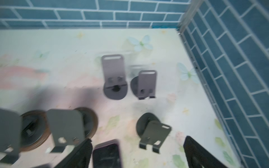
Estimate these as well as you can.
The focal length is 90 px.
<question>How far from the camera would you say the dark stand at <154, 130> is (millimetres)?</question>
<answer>Roughly 234 mm.</answer>
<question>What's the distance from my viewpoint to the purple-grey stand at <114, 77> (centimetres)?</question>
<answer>Roughly 26.5 cm.</answer>
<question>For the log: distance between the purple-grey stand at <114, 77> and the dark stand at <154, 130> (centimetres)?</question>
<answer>They're about 16.8 cm apart.</answer>
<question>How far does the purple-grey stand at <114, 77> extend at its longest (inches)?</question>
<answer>Estimated 5.4 in.</answer>
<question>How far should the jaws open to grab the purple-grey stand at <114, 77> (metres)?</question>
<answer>roughly 0.059 m</answer>
